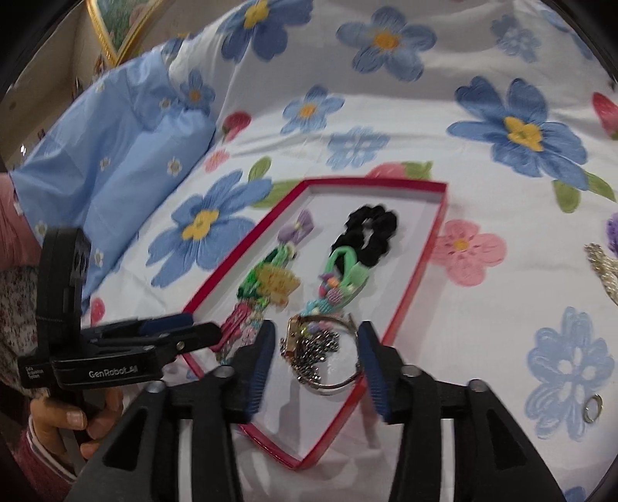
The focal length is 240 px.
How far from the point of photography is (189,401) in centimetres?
6.2

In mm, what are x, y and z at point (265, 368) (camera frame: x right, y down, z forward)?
(-20, 43, 91)

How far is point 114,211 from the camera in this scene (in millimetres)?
441

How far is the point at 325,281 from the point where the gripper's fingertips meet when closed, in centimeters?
7.5

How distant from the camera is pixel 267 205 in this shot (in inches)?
14.08

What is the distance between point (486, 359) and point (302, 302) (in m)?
0.170

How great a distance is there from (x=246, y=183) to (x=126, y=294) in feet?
1.056

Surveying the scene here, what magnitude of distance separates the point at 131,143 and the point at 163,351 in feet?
2.579

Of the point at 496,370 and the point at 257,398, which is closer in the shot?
the point at 257,398

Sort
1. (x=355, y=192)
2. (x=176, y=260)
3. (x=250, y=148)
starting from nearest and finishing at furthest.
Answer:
(x=355, y=192) → (x=176, y=260) → (x=250, y=148)

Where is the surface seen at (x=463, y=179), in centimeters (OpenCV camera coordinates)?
(18.4, -10.6, 23.8)

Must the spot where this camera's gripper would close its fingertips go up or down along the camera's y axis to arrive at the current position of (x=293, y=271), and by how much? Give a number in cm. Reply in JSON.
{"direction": "up", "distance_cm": 3.0}

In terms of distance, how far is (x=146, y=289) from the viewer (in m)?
0.329

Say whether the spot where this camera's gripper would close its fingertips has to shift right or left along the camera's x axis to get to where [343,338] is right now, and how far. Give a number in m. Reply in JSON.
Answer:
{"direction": "right", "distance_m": 0.023}

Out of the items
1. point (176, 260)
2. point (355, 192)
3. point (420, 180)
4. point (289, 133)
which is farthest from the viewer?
point (289, 133)

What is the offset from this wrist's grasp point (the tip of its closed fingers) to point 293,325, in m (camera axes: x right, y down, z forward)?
(-0.017, 0.009, 0.047)

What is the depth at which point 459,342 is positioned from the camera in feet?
0.479

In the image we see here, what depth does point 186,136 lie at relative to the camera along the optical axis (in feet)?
1.726

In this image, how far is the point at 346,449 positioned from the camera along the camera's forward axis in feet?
0.398

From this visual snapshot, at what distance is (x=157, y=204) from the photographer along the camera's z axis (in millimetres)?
518

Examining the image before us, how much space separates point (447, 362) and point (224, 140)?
27.16 inches

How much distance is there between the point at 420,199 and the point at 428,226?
45 mm

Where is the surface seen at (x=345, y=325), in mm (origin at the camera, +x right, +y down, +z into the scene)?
(25, 47, 182)

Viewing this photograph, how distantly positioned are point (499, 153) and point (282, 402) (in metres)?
0.406

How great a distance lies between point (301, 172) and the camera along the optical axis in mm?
388

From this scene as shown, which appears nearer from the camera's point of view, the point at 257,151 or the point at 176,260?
the point at 176,260

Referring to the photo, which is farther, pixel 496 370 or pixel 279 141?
pixel 279 141
